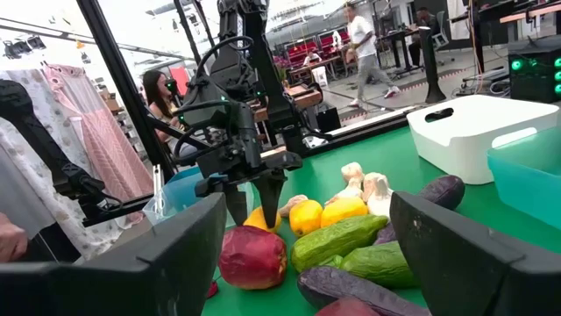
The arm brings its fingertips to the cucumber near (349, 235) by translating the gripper 6.7 cm right, 15.0 cm down and 19.2 cm forward.
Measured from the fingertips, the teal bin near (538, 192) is 32.4 cm away.
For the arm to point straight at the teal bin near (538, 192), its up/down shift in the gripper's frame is 8.6 cm down.
